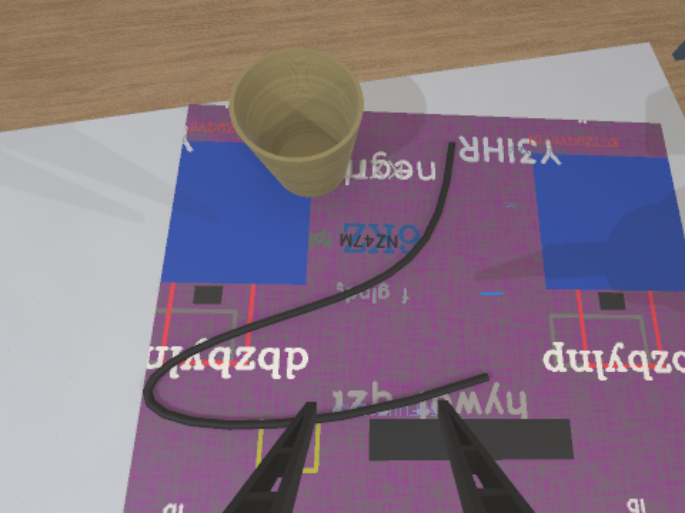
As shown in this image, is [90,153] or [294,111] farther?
[90,153]

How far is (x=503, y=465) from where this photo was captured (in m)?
0.269

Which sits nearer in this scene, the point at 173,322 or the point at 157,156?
the point at 173,322

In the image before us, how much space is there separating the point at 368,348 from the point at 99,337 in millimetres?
191

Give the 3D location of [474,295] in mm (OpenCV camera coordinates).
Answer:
(102, 30, 302)

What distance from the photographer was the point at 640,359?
283 millimetres

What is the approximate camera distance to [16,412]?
0.296 m

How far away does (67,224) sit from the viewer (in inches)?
13.10

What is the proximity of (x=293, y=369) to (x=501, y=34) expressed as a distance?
5.085 feet

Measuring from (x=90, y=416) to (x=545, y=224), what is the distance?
0.361 metres

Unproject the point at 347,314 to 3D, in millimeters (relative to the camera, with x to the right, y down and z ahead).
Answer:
(5, 43, 303)

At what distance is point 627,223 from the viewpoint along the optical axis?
1.027ft

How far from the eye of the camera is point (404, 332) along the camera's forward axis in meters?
0.297

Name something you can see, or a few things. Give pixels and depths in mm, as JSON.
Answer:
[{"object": "cup", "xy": [298, 117], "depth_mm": 325}]

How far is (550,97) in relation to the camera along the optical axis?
34.9cm

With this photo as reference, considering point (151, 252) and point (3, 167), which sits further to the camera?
point (3, 167)

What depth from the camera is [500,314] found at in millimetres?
298

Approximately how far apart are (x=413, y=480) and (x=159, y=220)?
26.7 cm
